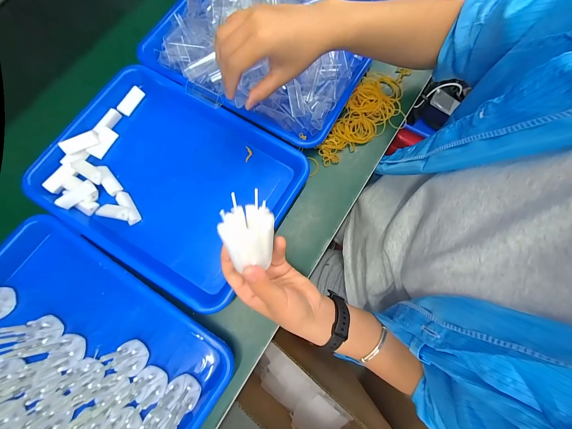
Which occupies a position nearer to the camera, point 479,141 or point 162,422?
point 479,141

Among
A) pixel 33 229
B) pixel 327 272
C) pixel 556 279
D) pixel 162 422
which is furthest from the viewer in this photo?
pixel 327 272

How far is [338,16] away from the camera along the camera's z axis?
271 millimetres

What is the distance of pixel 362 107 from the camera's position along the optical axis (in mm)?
385

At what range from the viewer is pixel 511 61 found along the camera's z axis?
0.228 m

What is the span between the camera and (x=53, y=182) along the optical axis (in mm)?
344

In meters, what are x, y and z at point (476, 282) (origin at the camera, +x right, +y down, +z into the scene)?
(0.165, 0.059, 0.215)

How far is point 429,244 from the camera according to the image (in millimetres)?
274

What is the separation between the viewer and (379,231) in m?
0.414

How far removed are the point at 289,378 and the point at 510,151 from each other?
84.2cm

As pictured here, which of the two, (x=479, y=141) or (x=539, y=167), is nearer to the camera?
(x=539, y=167)

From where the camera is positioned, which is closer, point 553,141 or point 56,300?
point 553,141

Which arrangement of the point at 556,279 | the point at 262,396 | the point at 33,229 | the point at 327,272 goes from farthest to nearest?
the point at 262,396 > the point at 327,272 > the point at 33,229 > the point at 556,279

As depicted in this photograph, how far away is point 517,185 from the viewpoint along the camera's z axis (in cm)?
20.4

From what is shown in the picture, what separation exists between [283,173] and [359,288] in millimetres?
244

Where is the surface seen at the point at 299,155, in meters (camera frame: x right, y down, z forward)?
(0.019, -0.084, 0.354)

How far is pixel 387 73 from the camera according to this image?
411 mm

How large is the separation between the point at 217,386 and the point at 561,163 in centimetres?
38.8

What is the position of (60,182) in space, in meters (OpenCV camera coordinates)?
(-0.315, -0.045, 0.346)

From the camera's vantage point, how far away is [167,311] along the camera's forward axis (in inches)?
12.15

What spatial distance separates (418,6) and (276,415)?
974mm

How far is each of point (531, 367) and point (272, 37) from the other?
0.327 metres

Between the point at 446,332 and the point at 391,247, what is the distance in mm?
161
